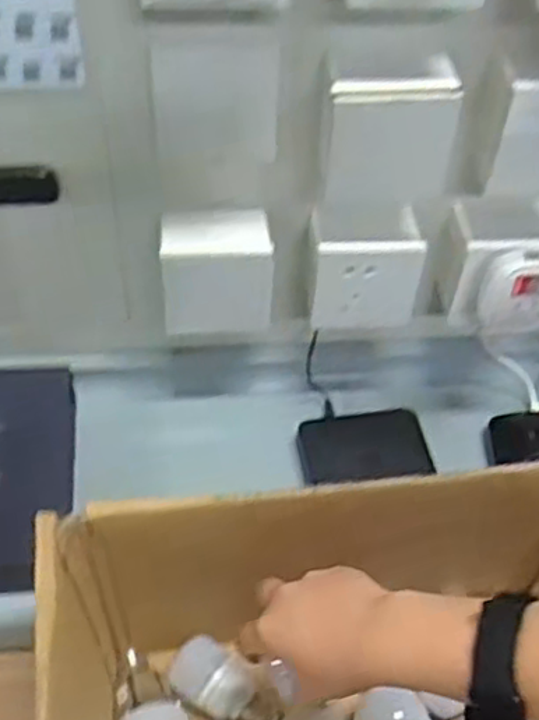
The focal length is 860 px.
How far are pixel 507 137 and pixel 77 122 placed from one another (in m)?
0.315

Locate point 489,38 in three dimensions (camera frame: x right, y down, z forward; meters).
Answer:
(0.155, -0.222, 0.630)

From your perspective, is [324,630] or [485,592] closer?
[324,630]

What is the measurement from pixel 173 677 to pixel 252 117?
431 mm

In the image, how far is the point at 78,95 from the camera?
2.152ft

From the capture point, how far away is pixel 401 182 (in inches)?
32.09

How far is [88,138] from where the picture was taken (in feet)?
2.248

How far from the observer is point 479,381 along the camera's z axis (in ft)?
2.845

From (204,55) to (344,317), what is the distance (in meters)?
0.238

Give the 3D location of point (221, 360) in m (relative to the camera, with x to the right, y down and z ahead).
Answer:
(-0.046, 0.003, 0.858)

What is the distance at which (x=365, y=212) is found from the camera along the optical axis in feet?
2.805

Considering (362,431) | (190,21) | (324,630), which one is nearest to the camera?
(324,630)

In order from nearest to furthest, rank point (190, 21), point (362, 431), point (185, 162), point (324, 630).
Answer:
point (324, 630) < point (190, 21) < point (185, 162) < point (362, 431)

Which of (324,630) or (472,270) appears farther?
(472,270)

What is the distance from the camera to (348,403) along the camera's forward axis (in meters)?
0.868

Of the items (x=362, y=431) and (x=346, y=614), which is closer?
(x=346, y=614)

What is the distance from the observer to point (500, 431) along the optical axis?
33.71 inches

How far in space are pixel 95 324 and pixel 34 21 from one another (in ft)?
0.928

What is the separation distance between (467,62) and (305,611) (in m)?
0.402

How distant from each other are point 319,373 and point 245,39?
32.7 cm

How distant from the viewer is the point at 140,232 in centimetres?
74.5

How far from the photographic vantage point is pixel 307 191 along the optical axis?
0.723 metres

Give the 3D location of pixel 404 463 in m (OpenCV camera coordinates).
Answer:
(0.123, 0.095, 0.774)
